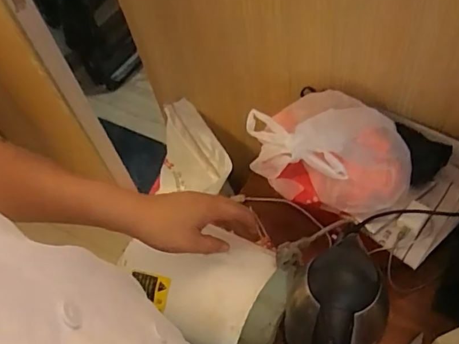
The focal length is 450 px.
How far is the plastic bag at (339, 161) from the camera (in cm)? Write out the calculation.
Endpoints: (250, 167), (412, 168)
True span ≈ 26.5 cm
Span in pixels = √((412 - 250)² + (168 - 167)²) = 162 px
Distance = focal length × true span / span in pixels = 450 × 26.5 / 162 = 73.6 cm
